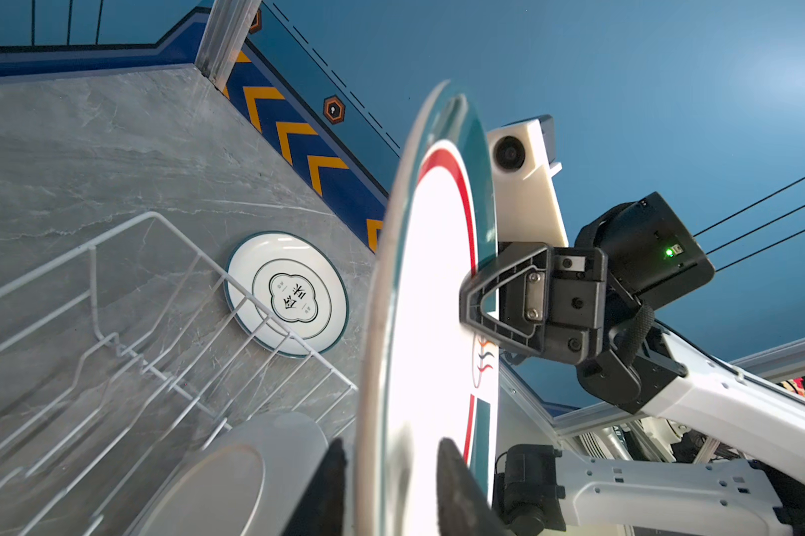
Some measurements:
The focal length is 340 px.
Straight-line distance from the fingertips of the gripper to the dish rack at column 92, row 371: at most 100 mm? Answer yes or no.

no

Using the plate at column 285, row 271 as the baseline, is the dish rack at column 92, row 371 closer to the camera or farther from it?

closer

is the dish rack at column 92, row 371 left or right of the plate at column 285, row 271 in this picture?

left

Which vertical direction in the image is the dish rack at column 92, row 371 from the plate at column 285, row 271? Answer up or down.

down

